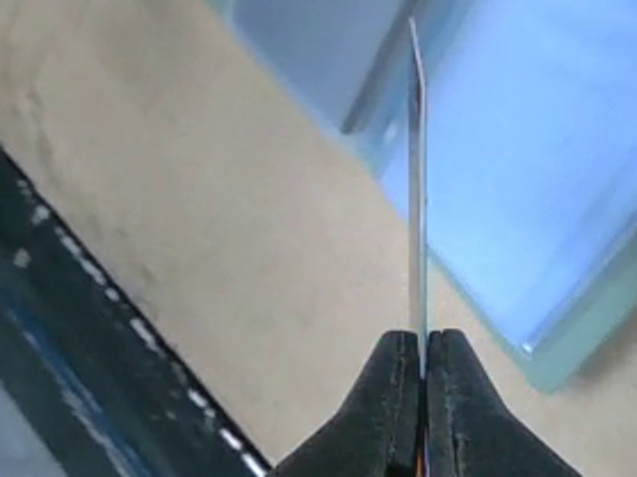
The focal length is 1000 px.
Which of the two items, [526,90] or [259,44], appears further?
[259,44]

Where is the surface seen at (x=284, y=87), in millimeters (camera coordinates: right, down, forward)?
(-9, -44, 297)

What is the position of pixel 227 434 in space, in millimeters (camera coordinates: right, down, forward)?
(-32, 71, 365)

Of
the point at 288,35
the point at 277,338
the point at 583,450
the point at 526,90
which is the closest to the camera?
the point at 526,90

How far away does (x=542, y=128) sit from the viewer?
8.61 inches

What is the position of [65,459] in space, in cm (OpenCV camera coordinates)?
(-11.1, 9.8, 45.3)

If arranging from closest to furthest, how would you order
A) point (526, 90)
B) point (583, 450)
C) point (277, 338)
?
point (526, 90) < point (583, 450) < point (277, 338)

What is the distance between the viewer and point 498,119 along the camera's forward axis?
8.94 inches

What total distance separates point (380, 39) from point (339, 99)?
2.2 centimetres

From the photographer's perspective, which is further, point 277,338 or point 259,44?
point 277,338

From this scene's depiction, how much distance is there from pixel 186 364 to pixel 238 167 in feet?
0.303

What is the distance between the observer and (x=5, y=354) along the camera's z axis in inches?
18.51

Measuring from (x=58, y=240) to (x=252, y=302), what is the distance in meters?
0.118

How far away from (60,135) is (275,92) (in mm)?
134

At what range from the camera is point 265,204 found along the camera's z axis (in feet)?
1.041

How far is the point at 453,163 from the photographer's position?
0.791 feet

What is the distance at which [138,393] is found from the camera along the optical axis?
40.0 centimetres

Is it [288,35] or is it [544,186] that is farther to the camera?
[288,35]

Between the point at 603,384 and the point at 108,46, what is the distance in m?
0.214

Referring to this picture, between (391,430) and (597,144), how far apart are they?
126 mm

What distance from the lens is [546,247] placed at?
22.6 centimetres

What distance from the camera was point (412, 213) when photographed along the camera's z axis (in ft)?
0.862

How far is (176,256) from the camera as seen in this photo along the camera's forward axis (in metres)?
0.363
